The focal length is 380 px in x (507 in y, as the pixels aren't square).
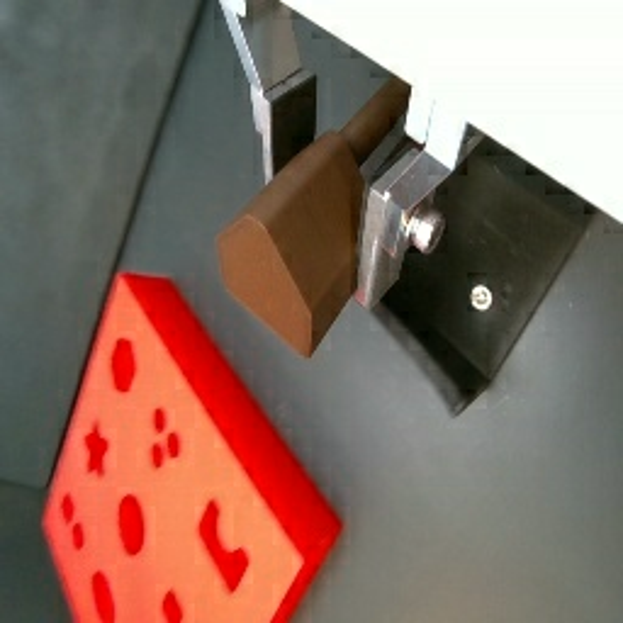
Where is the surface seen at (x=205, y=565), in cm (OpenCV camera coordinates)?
(-6.6, 12.7, 25.5)

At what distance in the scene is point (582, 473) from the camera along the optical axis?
0.184m

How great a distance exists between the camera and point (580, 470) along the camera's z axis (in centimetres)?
18.5

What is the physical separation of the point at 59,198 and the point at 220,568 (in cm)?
30.5

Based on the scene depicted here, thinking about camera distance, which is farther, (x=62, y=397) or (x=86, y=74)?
(x=62, y=397)

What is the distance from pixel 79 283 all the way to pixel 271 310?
1.168ft

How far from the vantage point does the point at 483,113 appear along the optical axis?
6.9cm

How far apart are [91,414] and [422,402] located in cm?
28.5

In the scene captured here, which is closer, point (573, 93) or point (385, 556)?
point (573, 93)

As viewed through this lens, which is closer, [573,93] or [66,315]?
[573,93]

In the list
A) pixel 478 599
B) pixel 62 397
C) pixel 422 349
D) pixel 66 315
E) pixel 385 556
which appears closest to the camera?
pixel 422 349

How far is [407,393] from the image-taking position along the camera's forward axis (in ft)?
0.764

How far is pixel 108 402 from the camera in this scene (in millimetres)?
324

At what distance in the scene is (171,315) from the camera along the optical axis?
12.53 inches

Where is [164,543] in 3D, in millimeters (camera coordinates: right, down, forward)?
(-103, 128, 280)

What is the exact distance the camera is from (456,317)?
0.690 feet

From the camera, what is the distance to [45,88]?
0.338m

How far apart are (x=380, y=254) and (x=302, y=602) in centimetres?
22.9

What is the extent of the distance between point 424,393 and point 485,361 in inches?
1.55

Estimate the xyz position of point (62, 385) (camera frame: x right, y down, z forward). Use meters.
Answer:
(-0.281, 0.063, 0.438)

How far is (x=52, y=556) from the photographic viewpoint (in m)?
0.441

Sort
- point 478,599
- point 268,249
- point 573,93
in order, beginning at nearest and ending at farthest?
point 573,93 < point 268,249 < point 478,599

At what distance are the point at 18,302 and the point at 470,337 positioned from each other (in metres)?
0.437
